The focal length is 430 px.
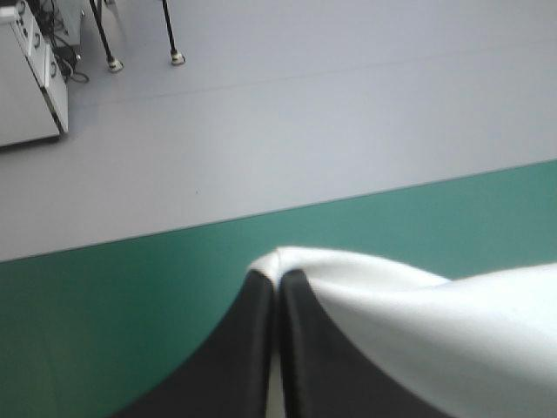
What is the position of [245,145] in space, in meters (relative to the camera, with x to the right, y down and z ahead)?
(-0.139, -0.199, 2.051)

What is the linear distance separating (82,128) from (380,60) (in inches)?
66.31

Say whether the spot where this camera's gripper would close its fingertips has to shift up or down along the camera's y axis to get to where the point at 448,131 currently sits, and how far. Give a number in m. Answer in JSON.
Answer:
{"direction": "up", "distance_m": 0.299}

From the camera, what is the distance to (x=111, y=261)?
0.642m

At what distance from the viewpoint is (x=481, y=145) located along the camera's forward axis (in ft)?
6.435

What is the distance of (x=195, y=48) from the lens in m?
2.728

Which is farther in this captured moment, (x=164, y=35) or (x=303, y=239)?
(x=164, y=35)

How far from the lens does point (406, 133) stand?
2.050m

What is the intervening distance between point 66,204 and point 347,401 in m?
1.967

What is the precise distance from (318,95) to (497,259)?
1.792 m

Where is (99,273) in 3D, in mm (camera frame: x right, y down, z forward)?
(-254, 125, 627)

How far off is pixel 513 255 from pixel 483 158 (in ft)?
4.623

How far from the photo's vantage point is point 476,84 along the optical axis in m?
2.310

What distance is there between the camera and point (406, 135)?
203.9cm

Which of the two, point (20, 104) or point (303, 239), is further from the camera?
point (20, 104)

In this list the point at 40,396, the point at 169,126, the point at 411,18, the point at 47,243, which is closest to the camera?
the point at 40,396

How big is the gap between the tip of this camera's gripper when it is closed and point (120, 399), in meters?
0.479

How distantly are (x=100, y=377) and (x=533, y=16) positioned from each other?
3.257 metres

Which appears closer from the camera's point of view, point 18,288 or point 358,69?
point 18,288

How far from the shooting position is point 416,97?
2.244 meters

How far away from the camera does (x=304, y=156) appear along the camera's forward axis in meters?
1.976

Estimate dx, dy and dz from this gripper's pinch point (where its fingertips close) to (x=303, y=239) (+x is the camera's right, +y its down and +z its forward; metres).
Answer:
(0.042, 0.049, 0.539)

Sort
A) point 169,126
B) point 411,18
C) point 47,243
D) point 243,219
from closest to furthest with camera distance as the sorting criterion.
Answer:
point 243,219 → point 47,243 → point 169,126 → point 411,18

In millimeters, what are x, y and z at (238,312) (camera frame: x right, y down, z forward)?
(-8, 27, 92)

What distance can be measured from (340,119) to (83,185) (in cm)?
124.1

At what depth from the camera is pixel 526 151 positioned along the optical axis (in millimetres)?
1924

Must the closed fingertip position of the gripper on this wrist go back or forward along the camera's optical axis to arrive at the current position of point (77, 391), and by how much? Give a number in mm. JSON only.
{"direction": "forward", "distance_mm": 394}
